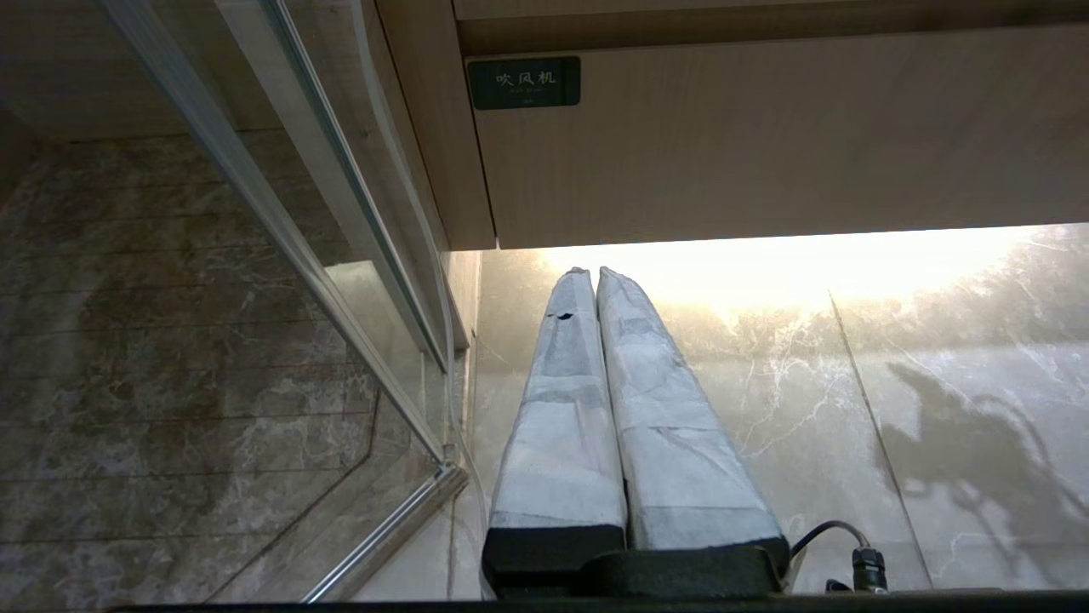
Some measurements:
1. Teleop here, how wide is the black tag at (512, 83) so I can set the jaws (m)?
0.041
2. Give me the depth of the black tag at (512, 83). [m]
0.497
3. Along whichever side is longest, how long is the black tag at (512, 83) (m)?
0.098
